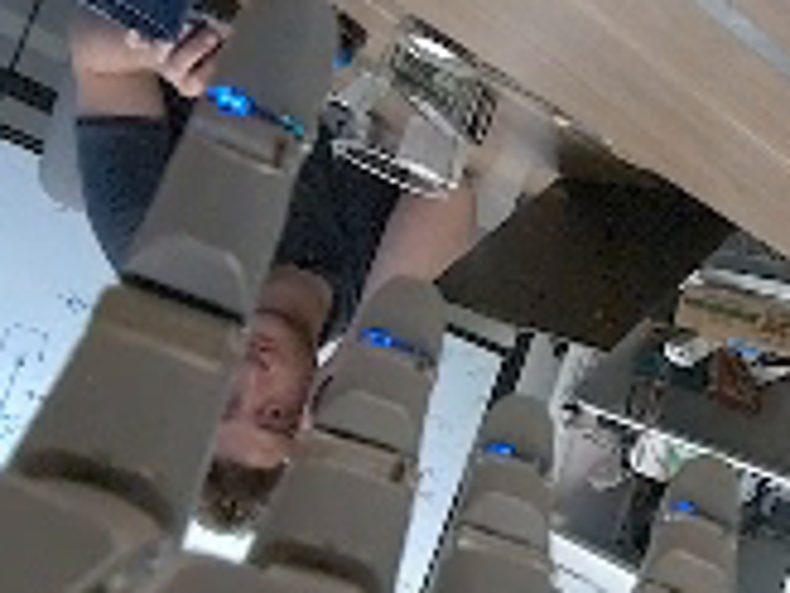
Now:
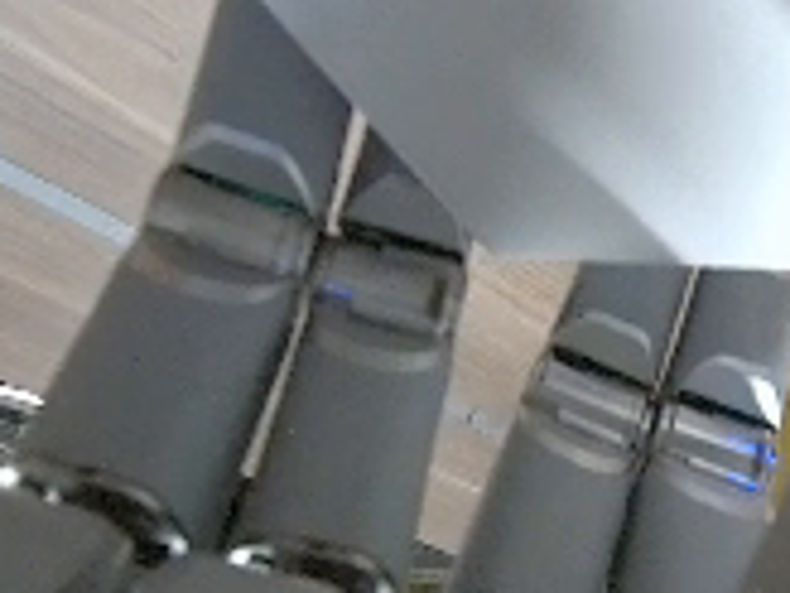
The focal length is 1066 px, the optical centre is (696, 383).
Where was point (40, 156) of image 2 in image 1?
out of view
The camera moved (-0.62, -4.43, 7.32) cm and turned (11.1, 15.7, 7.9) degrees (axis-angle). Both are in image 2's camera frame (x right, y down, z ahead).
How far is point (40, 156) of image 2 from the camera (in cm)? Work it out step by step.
Match in image 1: out of view, so can't triangulate
Estimated depth: about 31.7 cm
